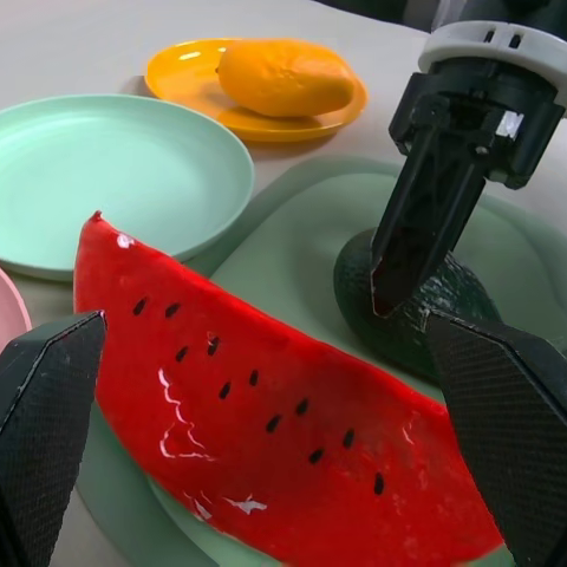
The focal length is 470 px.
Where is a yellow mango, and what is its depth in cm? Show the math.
Pixel: (274, 77)
Edges: (219, 78), (352, 78)
Size in the image = 352 − 219 = 133 px
Physical size ≈ 10.4 cm
Distance = focal length × physical size ÷ size in the image = 470 × 10.4 ÷ 133 = 36.8 cm
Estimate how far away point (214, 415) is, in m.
0.143
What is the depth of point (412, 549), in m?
0.126
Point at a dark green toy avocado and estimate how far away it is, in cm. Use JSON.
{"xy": [453, 289], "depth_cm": 20.2}
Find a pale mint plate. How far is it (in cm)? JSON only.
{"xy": [14, 186], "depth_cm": 28.8}
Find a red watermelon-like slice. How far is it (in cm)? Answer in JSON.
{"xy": [300, 449], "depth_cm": 13.3}
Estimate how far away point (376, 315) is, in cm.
20.4
